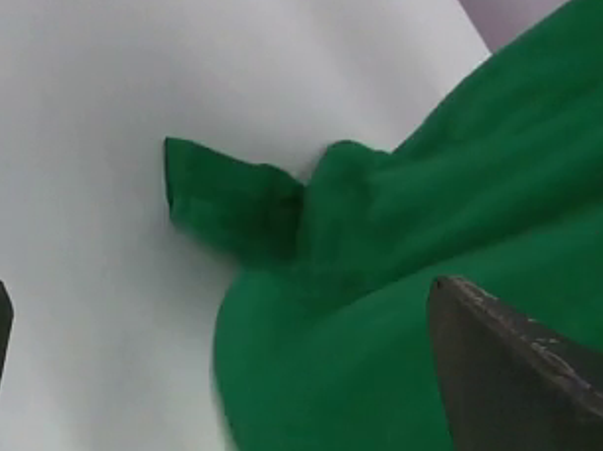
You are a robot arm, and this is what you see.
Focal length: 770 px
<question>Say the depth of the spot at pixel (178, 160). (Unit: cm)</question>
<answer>about 58.3 centimeters</answer>
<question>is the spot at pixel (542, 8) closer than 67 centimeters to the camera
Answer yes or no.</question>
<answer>no</answer>
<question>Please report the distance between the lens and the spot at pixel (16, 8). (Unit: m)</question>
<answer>about 0.570 meters</answer>
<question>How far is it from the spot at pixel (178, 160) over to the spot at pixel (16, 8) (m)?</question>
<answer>about 0.172 meters</answer>
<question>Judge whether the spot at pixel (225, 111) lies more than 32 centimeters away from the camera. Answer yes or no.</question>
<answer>yes</answer>
